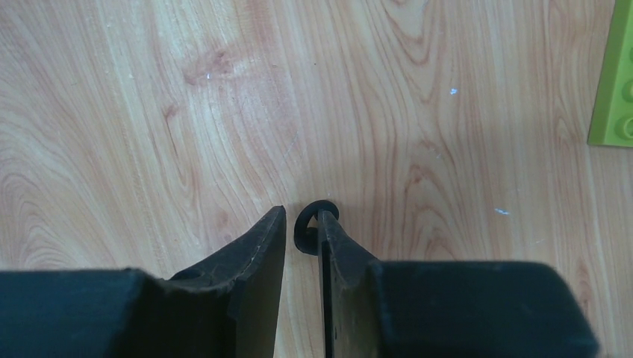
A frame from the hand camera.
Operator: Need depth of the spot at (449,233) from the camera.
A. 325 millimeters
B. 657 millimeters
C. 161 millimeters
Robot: C. 161 millimeters
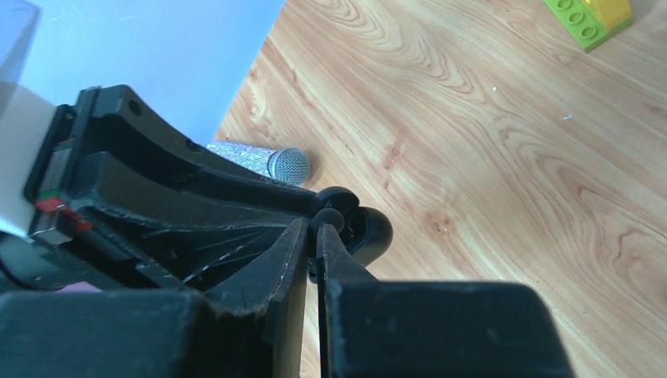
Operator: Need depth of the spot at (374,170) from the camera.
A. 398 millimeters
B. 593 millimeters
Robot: A. 398 millimeters
